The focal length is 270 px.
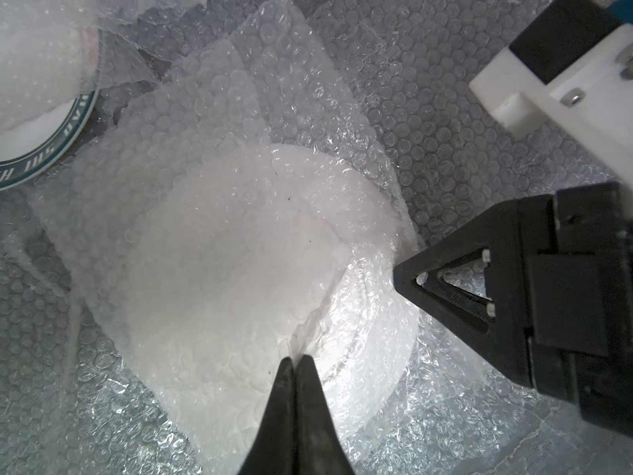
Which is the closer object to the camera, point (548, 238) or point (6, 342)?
point (548, 238)

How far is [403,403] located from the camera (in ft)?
0.621

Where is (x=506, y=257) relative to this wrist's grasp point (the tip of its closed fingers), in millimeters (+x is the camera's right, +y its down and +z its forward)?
(78, -42, 9)

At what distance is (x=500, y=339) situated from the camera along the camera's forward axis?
10.6 centimetres

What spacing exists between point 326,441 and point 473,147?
194 millimetres

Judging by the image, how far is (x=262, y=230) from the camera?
17.6 centimetres

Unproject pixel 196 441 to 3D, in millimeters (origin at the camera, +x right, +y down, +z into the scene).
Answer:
(-85, 134, 182)

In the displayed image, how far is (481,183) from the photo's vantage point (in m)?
0.190

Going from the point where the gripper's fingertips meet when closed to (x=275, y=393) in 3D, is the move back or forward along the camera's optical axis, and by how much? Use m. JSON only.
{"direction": "back", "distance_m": 0.020}

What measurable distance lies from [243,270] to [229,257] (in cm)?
1.3

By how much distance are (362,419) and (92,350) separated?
0.641 ft

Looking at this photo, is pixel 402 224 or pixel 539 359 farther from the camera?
pixel 402 224

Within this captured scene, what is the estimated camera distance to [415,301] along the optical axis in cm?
14.9

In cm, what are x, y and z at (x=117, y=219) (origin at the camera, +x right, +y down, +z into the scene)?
(-14.1, -1.2, 17.7)

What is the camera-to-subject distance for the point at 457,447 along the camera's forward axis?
7.59 inches

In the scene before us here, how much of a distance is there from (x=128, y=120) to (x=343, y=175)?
6.16 inches

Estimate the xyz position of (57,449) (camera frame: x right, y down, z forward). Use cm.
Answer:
(-18.6, 14.2, 17.8)

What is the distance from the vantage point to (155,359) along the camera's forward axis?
0.179 metres

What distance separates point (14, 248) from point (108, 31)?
161mm

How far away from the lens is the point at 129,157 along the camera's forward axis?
17.5 centimetres

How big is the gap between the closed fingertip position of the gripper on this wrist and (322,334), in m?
0.081

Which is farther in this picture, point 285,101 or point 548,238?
point 285,101

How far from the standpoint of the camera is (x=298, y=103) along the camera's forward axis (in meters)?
0.183

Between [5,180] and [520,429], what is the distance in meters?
0.390

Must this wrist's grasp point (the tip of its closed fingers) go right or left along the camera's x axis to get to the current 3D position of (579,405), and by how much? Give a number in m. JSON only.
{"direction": "right", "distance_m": 0.088}
